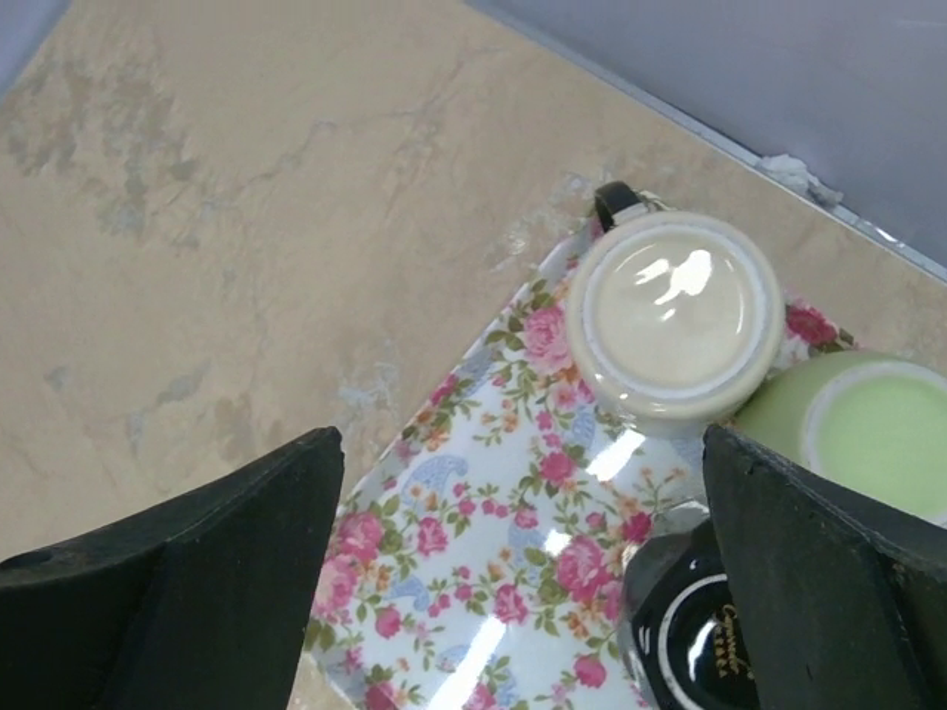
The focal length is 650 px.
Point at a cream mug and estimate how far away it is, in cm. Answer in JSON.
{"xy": [675, 314], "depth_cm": 24.0}
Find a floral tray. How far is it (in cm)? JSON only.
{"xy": [491, 518], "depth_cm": 33.0}
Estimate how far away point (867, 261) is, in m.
0.312
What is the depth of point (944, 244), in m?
0.331
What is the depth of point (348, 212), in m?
0.376
